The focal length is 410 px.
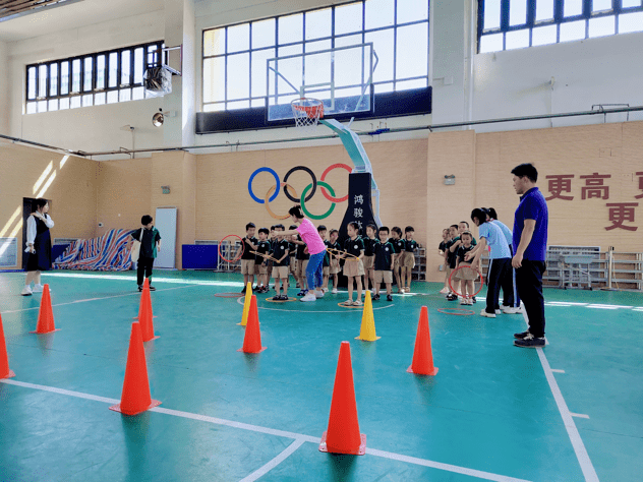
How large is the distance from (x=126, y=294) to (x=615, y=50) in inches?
607

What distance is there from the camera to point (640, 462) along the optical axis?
2.41 meters

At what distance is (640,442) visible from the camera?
2644 mm

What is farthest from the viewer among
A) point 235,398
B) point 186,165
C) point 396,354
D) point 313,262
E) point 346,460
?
point 186,165

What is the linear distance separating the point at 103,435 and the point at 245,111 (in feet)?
51.0

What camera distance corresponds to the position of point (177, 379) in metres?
3.80

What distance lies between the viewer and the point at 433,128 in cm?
1359

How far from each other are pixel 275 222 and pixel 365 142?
182 inches

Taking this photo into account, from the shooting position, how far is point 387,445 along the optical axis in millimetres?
2603

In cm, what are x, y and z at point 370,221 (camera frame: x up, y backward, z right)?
(53, -1078, 131)

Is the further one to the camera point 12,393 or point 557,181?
point 557,181

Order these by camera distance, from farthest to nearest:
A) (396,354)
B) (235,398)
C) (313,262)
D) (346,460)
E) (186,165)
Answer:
1. (186,165)
2. (313,262)
3. (396,354)
4. (235,398)
5. (346,460)

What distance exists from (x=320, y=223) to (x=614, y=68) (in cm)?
1051

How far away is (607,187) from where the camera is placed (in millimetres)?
12037

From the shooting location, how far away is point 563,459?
2.46 m

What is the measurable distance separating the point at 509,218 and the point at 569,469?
11.9m

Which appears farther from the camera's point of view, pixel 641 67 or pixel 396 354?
pixel 641 67

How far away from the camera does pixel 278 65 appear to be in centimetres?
1482

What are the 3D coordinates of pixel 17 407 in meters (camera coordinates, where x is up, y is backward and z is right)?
(-1.29, -3.15, -2.36)

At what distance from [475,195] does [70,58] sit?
19.9 metres

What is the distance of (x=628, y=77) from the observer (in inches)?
478

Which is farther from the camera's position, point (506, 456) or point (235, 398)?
point (235, 398)

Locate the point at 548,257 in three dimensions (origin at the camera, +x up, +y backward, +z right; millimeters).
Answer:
(-511, -12375, 6939)
